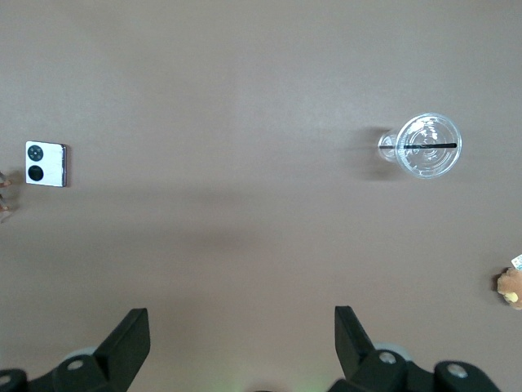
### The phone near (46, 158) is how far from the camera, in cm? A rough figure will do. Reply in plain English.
Seen from the camera, the phone near (46, 158) lies at a depth of 62 cm.

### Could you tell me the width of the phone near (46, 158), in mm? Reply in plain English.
Measured across, the phone near (46, 158) comes to 79 mm.

